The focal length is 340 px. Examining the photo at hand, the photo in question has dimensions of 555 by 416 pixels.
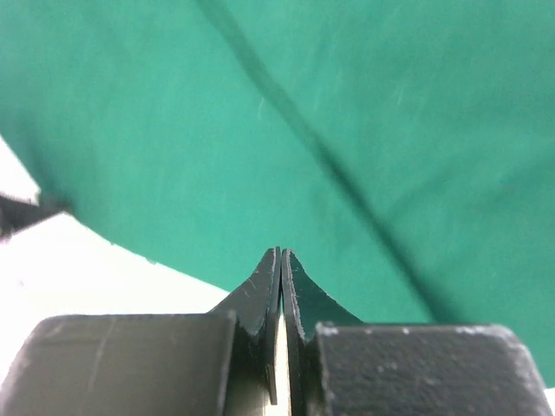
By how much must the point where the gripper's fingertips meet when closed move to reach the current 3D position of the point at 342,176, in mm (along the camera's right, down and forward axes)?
(46, -47, 116)

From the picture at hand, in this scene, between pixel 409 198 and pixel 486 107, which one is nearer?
pixel 486 107

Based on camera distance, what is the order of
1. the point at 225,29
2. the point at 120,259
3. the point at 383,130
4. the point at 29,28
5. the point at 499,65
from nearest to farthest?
1. the point at 499,65
2. the point at 383,130
3. the point at 225,29
4. the point at 29,28
5. the point at 120,259

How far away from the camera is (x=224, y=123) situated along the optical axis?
0.298 meters

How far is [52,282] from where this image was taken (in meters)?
0.625

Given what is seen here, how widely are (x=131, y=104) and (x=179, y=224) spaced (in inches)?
5.26

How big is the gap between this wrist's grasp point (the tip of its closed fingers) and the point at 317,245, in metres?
0.158

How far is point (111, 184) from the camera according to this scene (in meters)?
0.412

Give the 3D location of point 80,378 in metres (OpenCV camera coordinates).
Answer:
(-0.018, 0.015, 0.030)

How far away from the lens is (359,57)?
22.5cm

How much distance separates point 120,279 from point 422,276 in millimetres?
421

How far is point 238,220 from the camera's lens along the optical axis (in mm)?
337

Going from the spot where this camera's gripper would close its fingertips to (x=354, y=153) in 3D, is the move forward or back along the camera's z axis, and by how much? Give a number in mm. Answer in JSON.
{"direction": "forward", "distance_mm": 104}

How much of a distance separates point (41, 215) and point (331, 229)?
0.389 meters

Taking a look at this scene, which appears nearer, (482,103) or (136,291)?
(482,103)

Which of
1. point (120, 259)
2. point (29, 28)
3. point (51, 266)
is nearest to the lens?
point (29, 28)

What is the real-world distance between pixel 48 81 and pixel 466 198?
0.450m

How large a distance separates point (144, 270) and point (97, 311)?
0.204 m

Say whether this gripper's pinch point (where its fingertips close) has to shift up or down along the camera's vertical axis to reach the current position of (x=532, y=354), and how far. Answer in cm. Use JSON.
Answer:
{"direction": "down", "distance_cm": 8.8}

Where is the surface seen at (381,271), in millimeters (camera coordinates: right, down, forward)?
(81, 49, 284)

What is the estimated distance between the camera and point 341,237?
289 mm

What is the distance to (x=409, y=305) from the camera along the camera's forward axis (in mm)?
285

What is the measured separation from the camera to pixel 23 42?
382mm

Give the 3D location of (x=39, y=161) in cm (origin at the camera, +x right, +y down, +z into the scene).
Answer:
(-34.2, -7.2, 47.0)

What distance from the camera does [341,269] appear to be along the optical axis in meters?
0.303

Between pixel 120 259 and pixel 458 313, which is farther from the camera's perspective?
pixel 120 259

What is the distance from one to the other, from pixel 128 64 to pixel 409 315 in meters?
0.344
